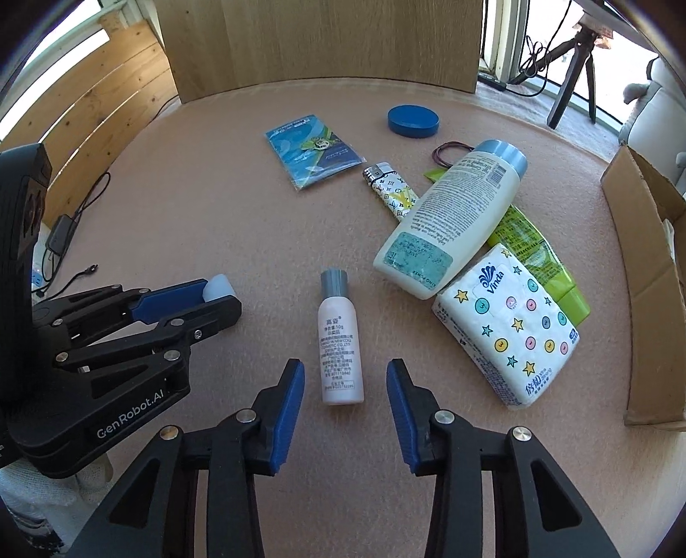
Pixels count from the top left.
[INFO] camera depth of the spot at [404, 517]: 4.0in
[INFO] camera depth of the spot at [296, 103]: 10.2in
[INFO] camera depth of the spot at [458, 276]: 5.2in
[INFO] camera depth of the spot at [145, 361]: 3.1in
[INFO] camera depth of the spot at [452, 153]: 7.5in
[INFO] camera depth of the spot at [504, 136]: 7.8in
